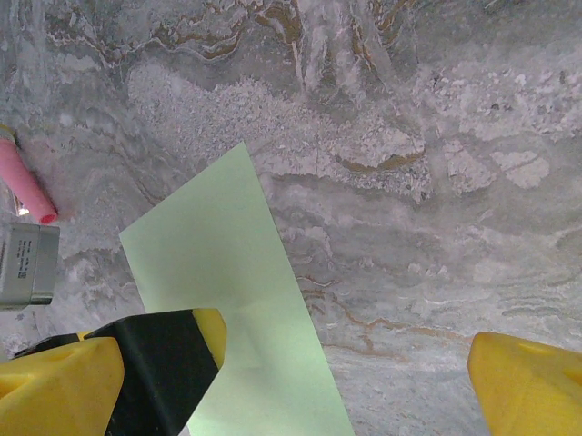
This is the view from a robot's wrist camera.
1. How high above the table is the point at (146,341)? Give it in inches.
2.8
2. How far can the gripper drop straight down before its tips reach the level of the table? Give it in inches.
3.0
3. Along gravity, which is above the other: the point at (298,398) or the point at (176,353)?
point at (176,353)
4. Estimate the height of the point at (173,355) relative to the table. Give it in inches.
2.4
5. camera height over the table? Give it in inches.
5.4
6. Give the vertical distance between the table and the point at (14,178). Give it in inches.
1.0
